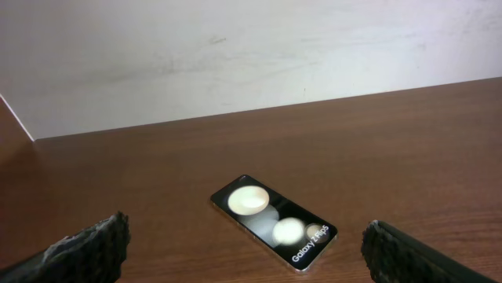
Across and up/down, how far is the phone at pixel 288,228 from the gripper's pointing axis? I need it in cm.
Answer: right by 4 centimeters and down by 15 centimeters
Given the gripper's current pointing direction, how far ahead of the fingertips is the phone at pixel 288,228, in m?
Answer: 0.15 meters
